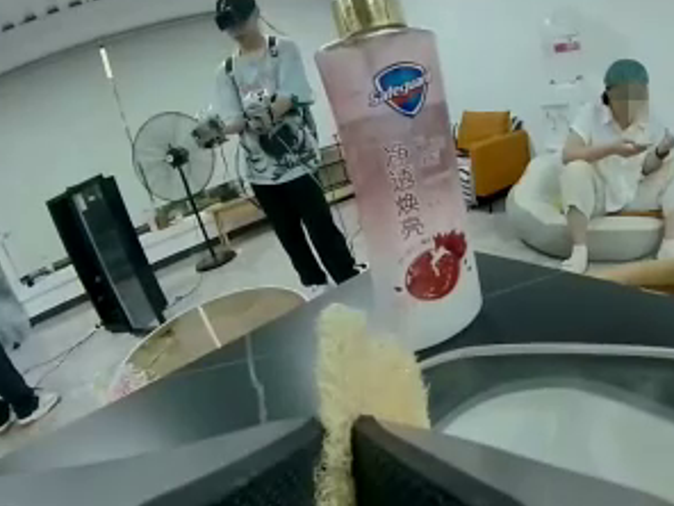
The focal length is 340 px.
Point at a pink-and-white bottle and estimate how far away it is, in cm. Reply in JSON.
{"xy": [381, 74], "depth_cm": 15.6}
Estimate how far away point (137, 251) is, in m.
2.11
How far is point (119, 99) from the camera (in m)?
3.16
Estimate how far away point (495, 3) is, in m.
2.28
